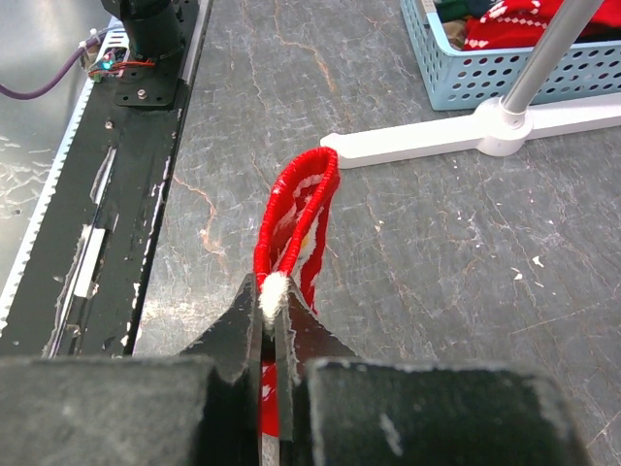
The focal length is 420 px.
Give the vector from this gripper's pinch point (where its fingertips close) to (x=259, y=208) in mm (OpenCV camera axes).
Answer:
(-37, -42, 263)

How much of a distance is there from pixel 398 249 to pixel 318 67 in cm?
25.2

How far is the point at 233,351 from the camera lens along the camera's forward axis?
0.078m

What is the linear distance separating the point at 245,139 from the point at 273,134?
3.1cm

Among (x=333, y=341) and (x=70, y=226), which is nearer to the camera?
(x=333, y=341)

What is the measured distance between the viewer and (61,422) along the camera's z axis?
3.0cm

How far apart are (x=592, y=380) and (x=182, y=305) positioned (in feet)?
1.106

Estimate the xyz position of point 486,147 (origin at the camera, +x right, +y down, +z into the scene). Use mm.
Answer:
(177, -87, 441)

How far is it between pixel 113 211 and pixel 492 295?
363 millimetres

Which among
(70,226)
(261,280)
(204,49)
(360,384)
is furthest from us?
(204,49)

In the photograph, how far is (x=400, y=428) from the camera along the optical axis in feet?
0.103

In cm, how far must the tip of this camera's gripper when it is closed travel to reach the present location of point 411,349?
23.8

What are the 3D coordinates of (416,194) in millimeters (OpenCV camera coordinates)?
(103, -38, 423)

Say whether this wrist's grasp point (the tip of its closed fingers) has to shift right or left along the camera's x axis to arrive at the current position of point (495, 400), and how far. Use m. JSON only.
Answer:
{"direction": "right", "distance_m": 0.028}

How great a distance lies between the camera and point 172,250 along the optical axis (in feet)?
1.269

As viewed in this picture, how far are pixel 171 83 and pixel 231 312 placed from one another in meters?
0.444

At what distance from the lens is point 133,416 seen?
0.099 feet

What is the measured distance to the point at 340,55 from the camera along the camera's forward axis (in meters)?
0.518

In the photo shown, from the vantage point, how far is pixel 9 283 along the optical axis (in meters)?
0.364

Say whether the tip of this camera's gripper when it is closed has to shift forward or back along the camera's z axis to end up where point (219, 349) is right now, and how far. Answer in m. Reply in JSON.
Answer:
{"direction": "back", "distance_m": 0.069}

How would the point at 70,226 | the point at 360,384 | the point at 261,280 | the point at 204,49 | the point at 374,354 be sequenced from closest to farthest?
the point at 360,384 → the point at 261,280 → the point at 374,354 → the point at 70,226 → the point at 204,49

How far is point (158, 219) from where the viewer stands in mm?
402

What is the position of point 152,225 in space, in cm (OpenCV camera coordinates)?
(-15.5, -0.7, 39.9)

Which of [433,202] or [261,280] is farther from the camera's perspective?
[433,202]

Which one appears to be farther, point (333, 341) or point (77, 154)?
point (77, 154)

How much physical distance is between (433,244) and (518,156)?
143mm

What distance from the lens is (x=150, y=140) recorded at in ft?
1.468
